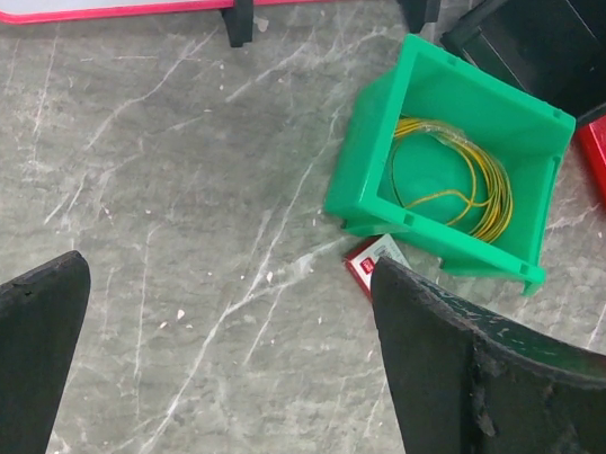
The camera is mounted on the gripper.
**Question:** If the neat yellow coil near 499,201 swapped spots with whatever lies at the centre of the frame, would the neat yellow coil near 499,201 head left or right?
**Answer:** left

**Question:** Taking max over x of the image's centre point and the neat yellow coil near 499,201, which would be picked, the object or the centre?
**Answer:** the object

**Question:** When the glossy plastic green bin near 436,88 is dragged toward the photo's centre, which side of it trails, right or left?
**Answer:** right

